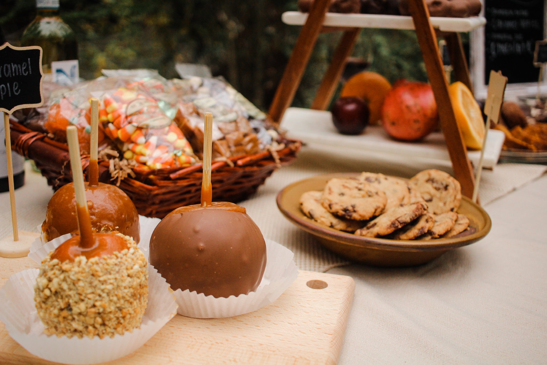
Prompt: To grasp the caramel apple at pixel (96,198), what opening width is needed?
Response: About 0.075 m, judging by the image.

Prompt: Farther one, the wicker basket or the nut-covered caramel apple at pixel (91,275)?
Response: That's the wicker basket.

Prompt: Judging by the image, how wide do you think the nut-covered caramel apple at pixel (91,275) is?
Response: Probably around 0.081 m.

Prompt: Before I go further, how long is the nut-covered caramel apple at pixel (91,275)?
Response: I make the nut-covered caramel apple at pixel (91,275) about 0.154 m.

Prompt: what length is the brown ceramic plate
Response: About 0.203 m, I think.

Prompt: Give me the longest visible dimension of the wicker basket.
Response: Best guess, 0.318 m.

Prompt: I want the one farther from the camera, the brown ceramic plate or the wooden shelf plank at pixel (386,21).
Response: The wooden shelf plank, I'd say.

